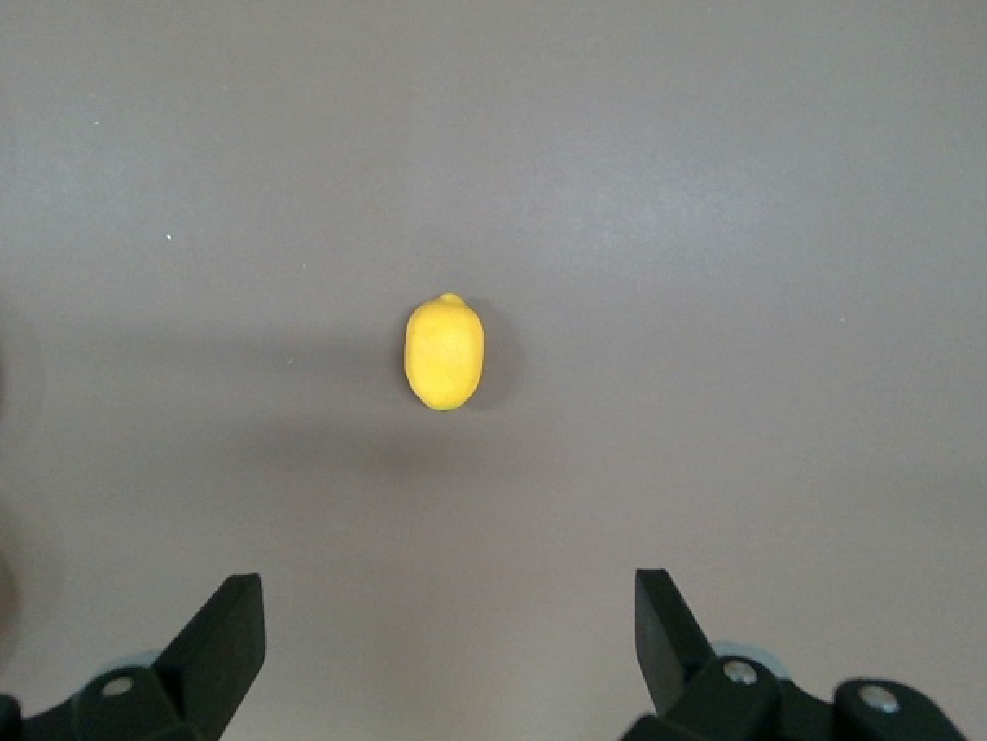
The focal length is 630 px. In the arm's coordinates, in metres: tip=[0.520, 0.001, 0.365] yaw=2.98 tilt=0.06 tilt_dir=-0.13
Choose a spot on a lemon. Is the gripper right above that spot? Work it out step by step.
Lemon: pixel (445, 329)
Going straight down, the gripper lands at: (502, 371)
Gap right in the picture ~ -0.041 m
Gap up in the picture ~ 0.040 m
Picture right, in the arm's axes = (cos(yaw), sin(yaw)) = (cos(2.98), sin(2.98)) = (-0.987, 0.161)
Picture up, in the arm's axes = (-sin(yaw), cos(yaw)) = (-0.161, -0.987)
Move = gap right * picture right + gap up * picture up = -0.041 * (-0.987, 0.161) + 0.040 * (-0.161, -0.987) = (0.034, -0.046) m
Target = tip + move = (0.520, 0.001) + (0.034, -0.046) = (0.554, -0.045) m
Distance to move = sqrt(0.034**2 + (-0.046)**2) = 0.057 m
Lined up (within 0.02 m)? 0.057 >= 0.02, so no
